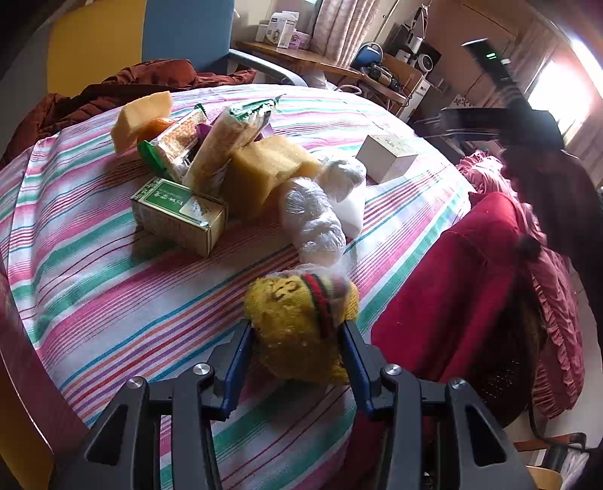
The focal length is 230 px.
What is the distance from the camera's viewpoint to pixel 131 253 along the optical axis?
14.2cm

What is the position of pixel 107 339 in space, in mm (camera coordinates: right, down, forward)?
(-121, 49, 106)

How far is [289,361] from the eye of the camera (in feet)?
0.352

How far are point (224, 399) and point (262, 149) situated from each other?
0.543ft

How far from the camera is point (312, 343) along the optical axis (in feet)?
0.344

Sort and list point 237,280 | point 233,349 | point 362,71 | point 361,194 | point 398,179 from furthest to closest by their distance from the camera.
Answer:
point 362,71 > point 398,179 > point 361,194 > point 237,280 > point 233,349

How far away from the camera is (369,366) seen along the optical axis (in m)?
0.077

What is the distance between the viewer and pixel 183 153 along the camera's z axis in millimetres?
173

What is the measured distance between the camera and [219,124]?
0.122 meters

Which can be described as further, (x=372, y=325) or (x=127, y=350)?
(x=372, y=325)

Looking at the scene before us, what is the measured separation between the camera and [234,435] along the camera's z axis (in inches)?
4.11

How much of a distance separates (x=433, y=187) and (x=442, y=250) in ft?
0.863

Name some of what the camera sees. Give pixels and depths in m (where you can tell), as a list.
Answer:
- orange (158, 126): 0.169 m
- striped cloth (94, 264)
- yellow sponge block (264, 170): 0.151 m

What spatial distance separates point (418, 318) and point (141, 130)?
306 mm

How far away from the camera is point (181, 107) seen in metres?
0.272

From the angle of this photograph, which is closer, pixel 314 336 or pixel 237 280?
pixel 314 336

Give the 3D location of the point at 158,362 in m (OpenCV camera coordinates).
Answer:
(-0.083, 0.060, 0.113)

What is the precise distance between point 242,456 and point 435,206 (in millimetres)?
397
